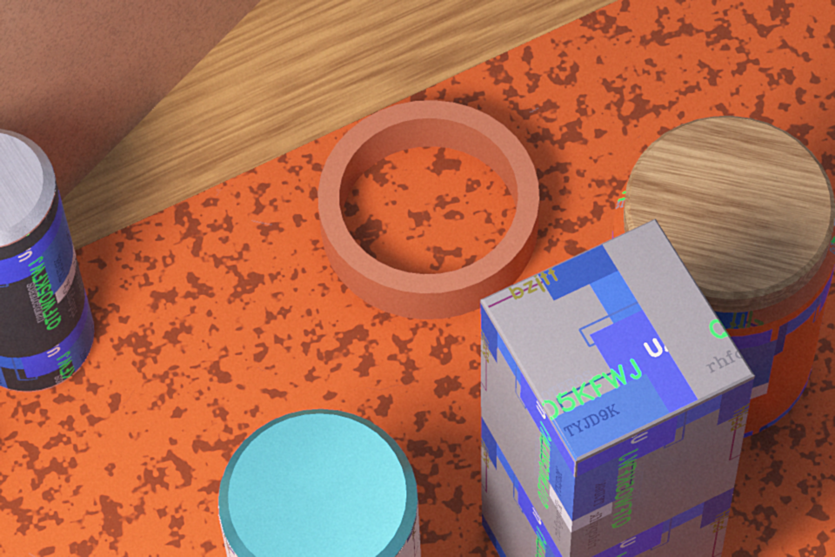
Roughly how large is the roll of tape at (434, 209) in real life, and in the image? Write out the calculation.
Physical size ≈ 9.3 cm
Endpoints: (318, 209), (538, 209)
Apparent size = 538 - 318 = 220 px
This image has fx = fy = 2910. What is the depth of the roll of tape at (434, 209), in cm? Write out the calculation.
Distance from the camera = focal length × physical size / apparent size = 2910 × 9.3 / 220 = 123.0 cm
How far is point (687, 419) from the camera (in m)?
1.00
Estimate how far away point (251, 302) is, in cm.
123.8
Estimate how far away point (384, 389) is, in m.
1.22
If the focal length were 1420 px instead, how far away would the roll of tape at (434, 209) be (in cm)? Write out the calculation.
Distance from the camera = focal length × physical size / apparent size = 1420 × 9.3 / 220 = 60.0 cm
